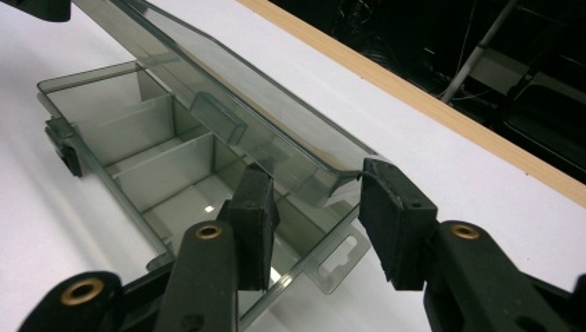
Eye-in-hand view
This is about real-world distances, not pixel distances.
spatial distance the spot at pixel (x=528, y=184) to the spot at pixel (x=93, y=56): 440 mm
spatial distance the spot at pixel (x=478, y=219) to the spot at pixel (x=412, y=46): 1834 mm
spatial distance the spot at pixel (x=480, y=94) to the spot at pixel (x=343, y=257): 1831 mm
the spot at pixel (x=480, y=94) observed depth: 1631 mm
depth reading for the spot at pixel (x=412, y=46): 1811 mm
camera range to the spot at pixel (x=528, y=184): 288 mm
nearer to lens (the spot at pixel (x=248, y=302) / the spot at pixel (x=93, y=56)): The spot at pixel (x=248, y=302)
